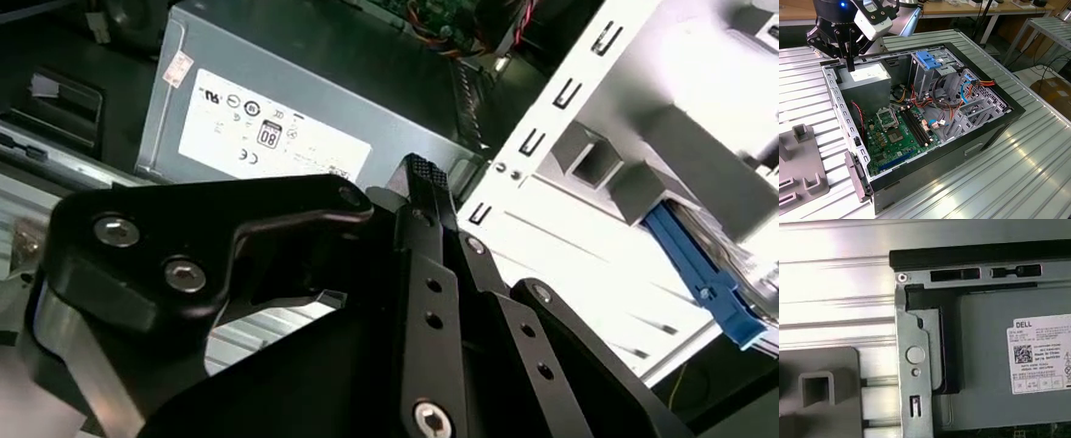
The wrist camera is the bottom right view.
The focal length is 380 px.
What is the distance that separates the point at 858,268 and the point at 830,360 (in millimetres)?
93

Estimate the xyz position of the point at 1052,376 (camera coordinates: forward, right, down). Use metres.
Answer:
(0.209, 0.072, 0.028)

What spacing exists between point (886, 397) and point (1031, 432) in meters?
0.143

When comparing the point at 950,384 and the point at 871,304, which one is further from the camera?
the point at 871,304

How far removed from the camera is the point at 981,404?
0.703 ft

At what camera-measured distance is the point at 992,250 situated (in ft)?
0.664

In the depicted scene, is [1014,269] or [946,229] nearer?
[1014,269]

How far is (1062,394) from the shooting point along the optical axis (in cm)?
20.9

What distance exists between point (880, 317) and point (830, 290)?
56mm

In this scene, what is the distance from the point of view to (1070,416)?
208mm

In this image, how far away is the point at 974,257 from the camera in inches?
8.02

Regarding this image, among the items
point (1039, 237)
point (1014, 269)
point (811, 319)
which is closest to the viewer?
point (1014, 269)

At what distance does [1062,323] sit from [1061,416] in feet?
0.174

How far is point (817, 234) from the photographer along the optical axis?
1.284 feet

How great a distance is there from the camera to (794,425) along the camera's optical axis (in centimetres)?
38.4

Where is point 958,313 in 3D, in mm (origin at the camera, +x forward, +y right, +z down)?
(215, 20, -8)

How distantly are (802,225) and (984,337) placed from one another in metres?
0.261

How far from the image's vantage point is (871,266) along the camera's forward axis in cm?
38.5

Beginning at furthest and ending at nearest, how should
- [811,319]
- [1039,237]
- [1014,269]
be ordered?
[811,319], [1039,237], [1014,269]

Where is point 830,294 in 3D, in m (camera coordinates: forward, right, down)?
(0.390, -0.092, -0.034)

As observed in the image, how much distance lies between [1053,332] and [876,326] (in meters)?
0.212

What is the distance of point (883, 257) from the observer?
38.3cm

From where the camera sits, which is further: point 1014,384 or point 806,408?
point 806,408
